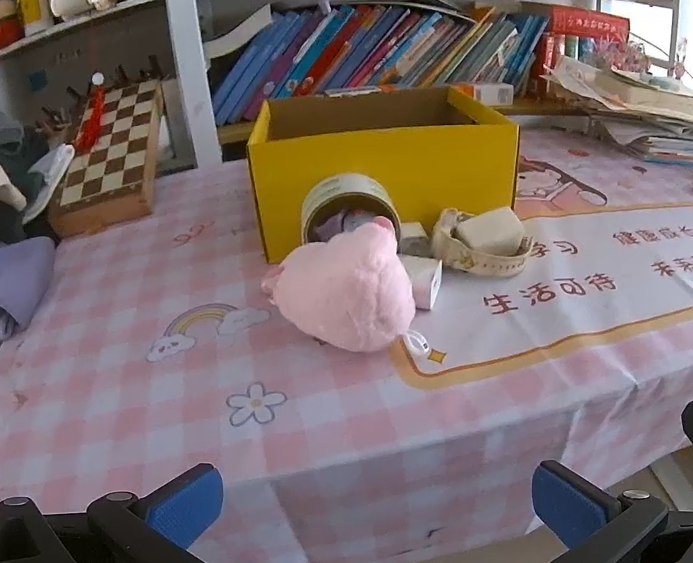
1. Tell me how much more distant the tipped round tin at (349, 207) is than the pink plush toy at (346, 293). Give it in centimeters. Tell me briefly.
The gap is 9.5 cm.
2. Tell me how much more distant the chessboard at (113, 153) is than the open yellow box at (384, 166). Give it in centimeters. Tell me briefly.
The gap is 19.8 cm.
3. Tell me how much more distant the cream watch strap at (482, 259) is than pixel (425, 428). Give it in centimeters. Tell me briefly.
The gap is 11.3 cm.
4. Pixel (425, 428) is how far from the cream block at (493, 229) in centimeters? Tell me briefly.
roughly 19.3 cm
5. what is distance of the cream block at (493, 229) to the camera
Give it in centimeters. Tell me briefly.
It's roughly 38.9 cm from the lens.
